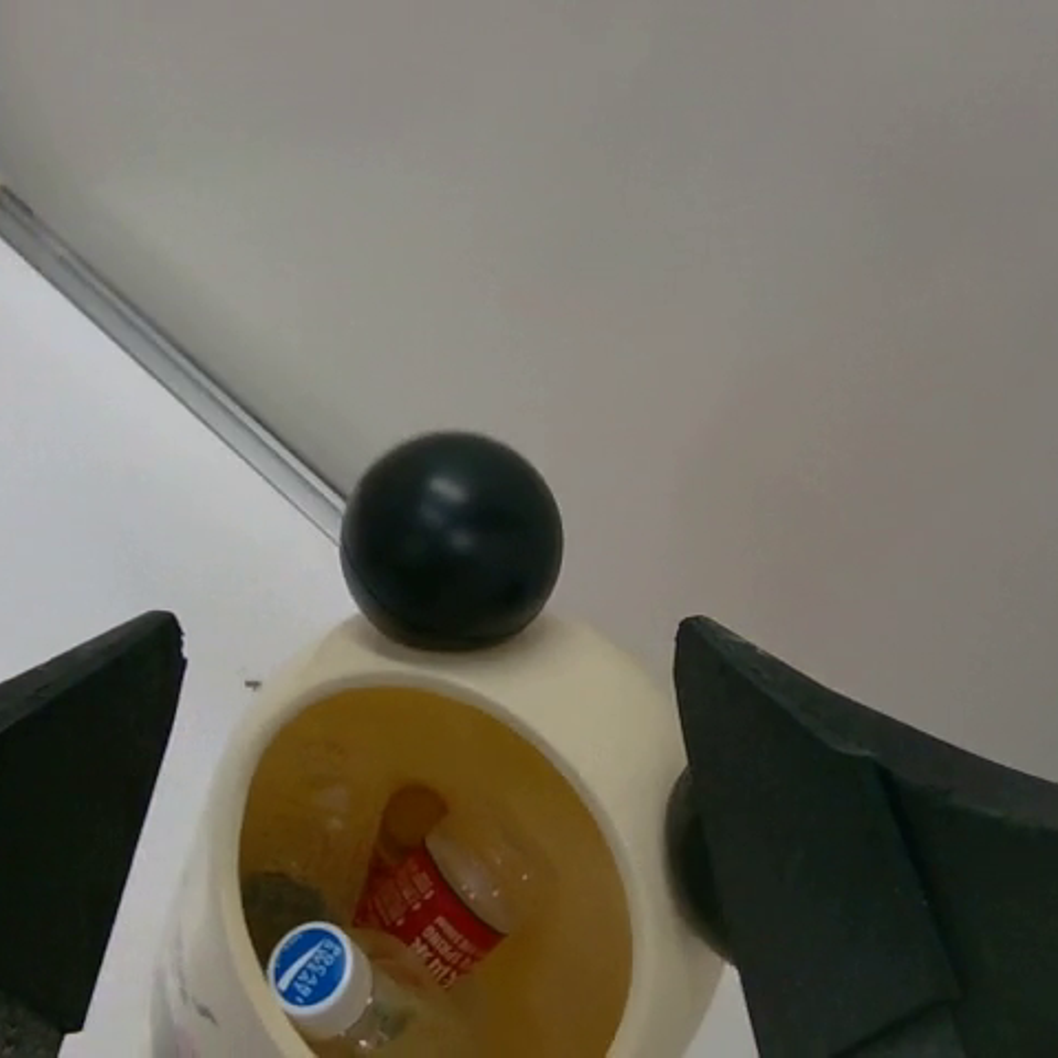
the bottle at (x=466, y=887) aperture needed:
0.07m
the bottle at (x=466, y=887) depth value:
0.41m
